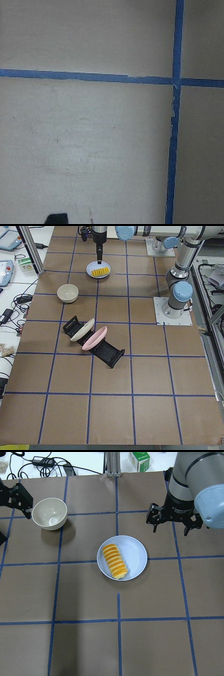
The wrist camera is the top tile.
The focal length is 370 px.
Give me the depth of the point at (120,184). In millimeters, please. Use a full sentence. Seen from the camera, the point at (120,184) lies at a depth of 506 millimeters.
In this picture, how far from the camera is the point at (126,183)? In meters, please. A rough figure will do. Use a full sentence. In camera coordinates, the point at (126,183) has a depth of 0.51 meters.
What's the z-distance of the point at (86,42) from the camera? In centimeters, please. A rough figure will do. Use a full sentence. From the lens, the point at (86,42) is about 48 centimeters away.
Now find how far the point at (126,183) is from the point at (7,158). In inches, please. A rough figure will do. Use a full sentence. Between the point at (7,158) and the point at (126,183), the distance is 6 inches.
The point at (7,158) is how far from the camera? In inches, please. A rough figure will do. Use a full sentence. The distance between the lens and the point at (7,158) is 20 inches.
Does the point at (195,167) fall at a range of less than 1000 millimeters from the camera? yes
